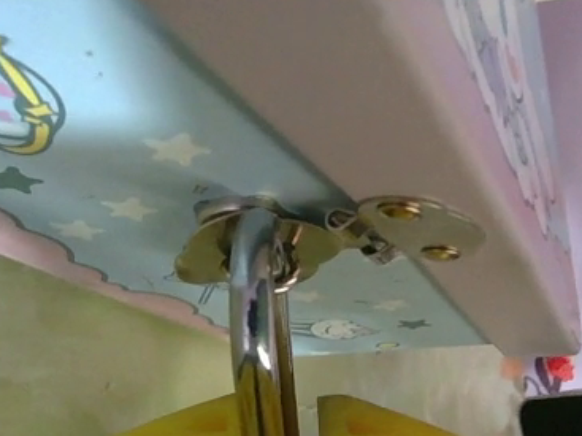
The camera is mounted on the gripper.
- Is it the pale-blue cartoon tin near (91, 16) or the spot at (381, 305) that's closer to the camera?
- Closer: the pale-blue cartoon tin near (91, 16)
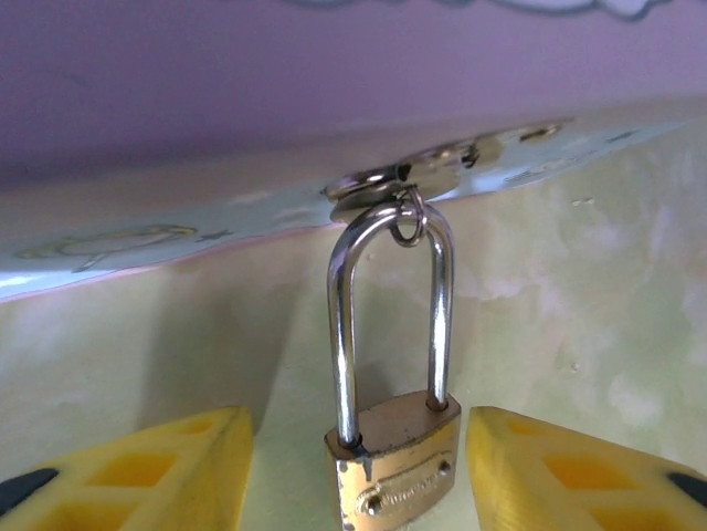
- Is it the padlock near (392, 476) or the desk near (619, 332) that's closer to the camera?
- Closer: the padlock
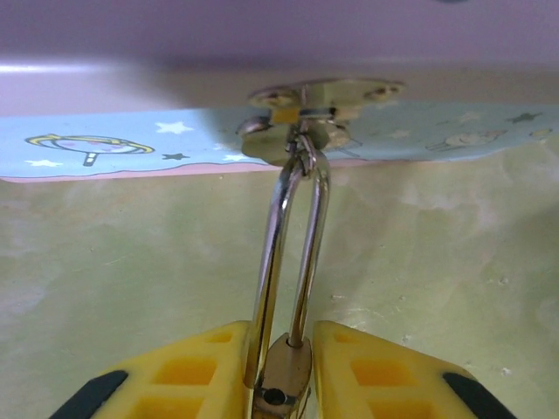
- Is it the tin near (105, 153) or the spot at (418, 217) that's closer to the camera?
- Closer: the tin near (105, 153)
